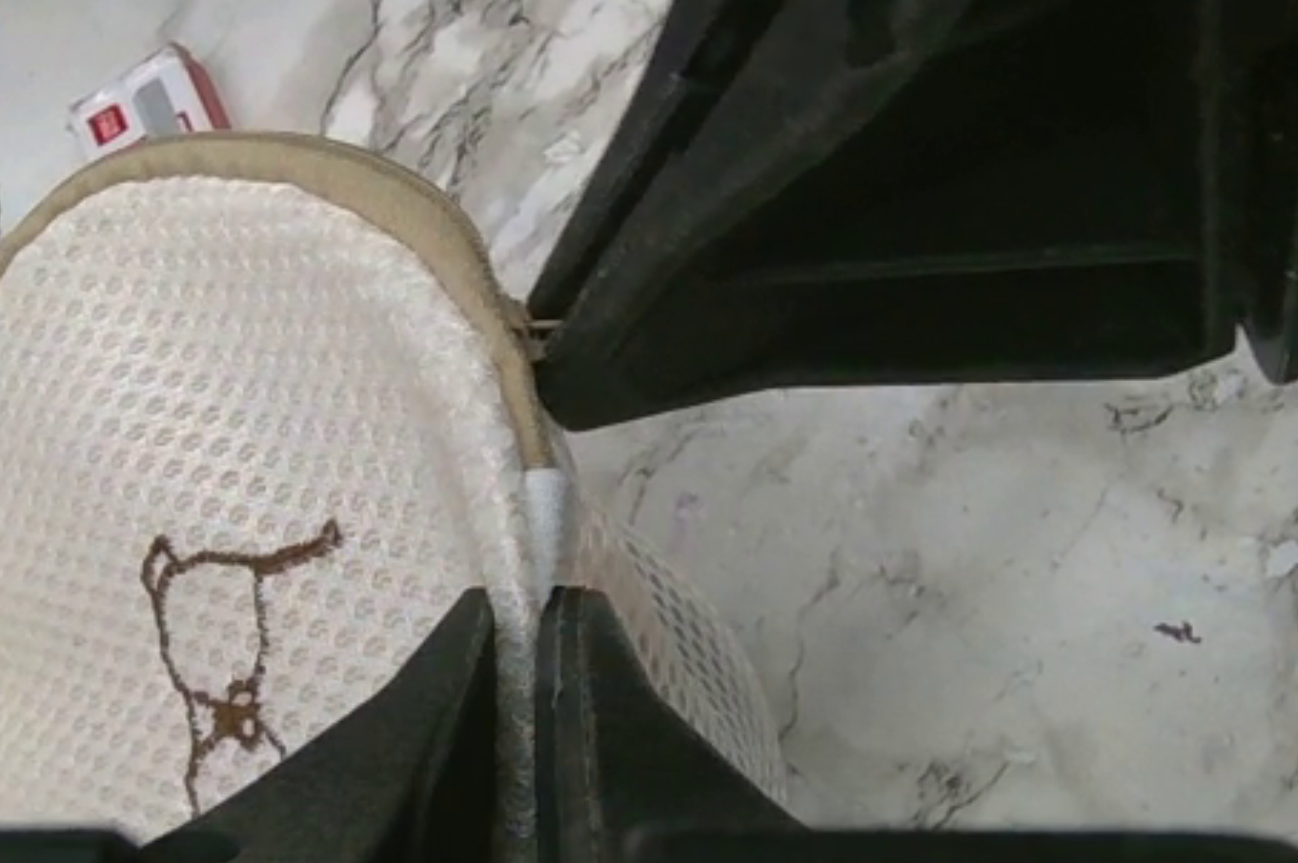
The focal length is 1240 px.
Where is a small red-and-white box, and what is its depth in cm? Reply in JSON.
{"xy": [158, 104], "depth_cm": 33.6}
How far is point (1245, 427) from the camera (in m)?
0.260
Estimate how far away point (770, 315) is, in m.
0.148
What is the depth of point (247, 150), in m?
0.176
